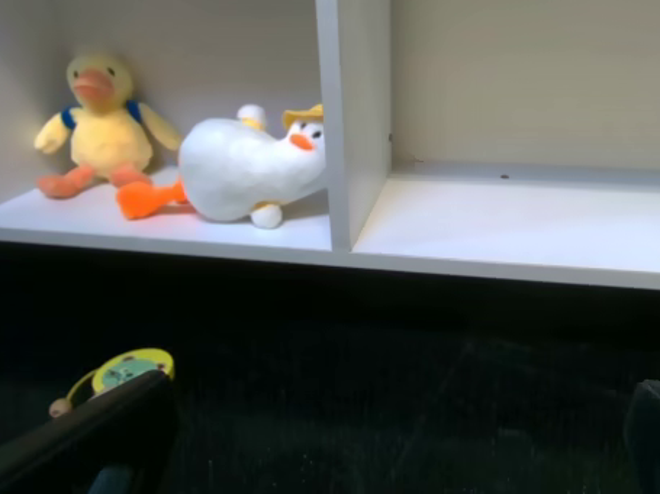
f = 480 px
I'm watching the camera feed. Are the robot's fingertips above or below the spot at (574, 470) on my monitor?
above
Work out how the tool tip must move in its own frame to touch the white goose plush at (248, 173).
left by 0.113 metres; down by 0.045 metres; forward by 0.242 metres
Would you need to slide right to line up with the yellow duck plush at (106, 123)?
no
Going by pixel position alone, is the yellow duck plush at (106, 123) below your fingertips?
no
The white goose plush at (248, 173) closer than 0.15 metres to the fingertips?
no
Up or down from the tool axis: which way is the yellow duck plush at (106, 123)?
down
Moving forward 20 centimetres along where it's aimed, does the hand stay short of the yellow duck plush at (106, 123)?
yes
